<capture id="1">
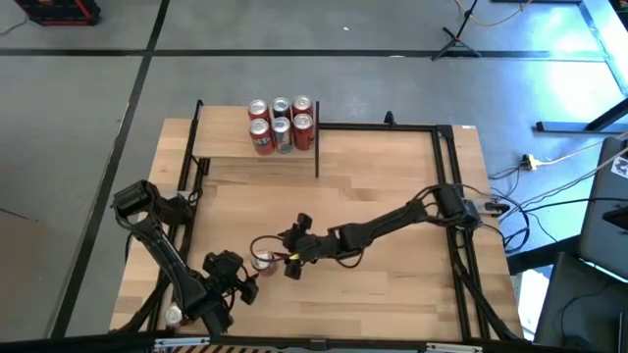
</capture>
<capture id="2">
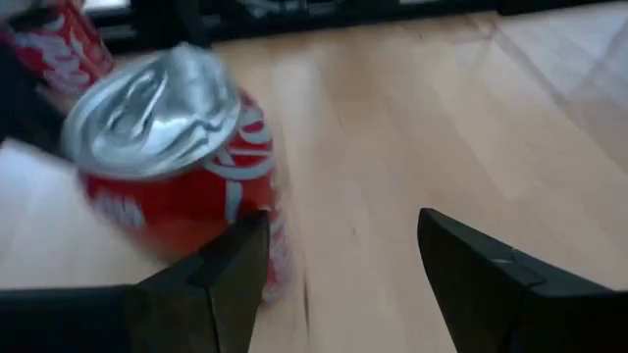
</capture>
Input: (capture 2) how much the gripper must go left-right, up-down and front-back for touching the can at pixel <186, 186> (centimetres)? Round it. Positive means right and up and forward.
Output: (-5, +2, -1)
